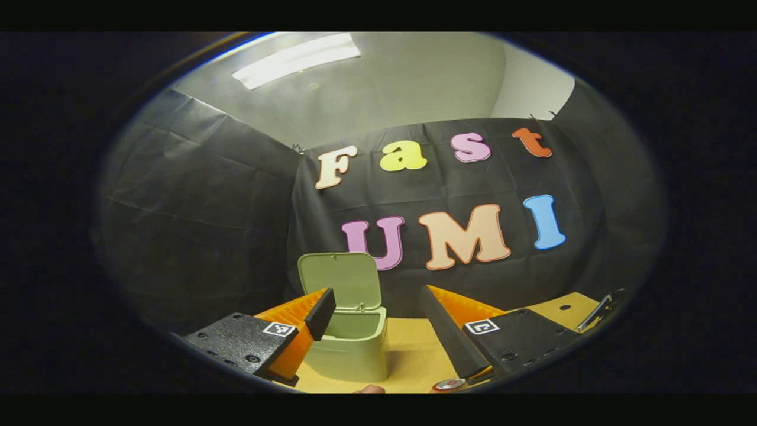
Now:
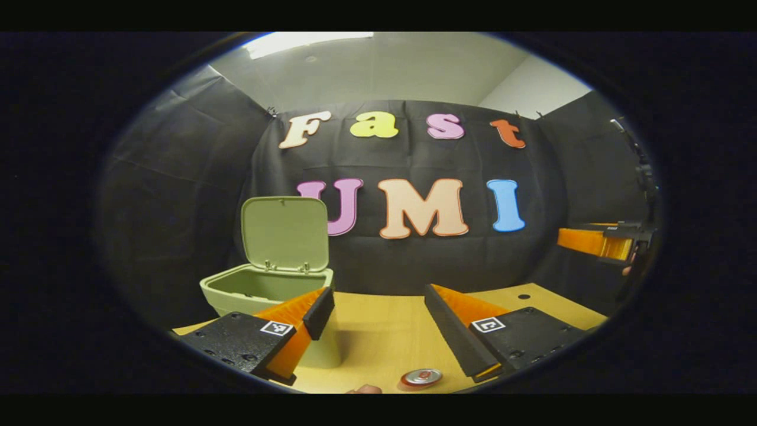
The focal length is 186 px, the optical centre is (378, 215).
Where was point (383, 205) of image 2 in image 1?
[426, 239]
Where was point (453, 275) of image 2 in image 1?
[499, 296]
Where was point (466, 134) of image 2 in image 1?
[493, 152]
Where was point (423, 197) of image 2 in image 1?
[464, 227]
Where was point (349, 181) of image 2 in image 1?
[391, 219]
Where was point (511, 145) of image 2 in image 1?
[538, 155]
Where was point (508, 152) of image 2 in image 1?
[537, 164]
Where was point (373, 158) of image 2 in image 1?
[409, 192]
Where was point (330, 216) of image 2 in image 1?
[378, 254]
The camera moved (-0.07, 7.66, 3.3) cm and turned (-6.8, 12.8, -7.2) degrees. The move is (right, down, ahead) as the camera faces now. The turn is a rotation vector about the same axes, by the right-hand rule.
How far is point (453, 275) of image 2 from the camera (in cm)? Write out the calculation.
In image 1: (499, 296)
Lens distortion: too large to triangulate
Depth by eye ≈ 70.9 cm
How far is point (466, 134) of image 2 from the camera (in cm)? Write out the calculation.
In image 1: (493, 152)
Lens distortion: too large to triangulate
Depth by eye ≈ 74.6 cm
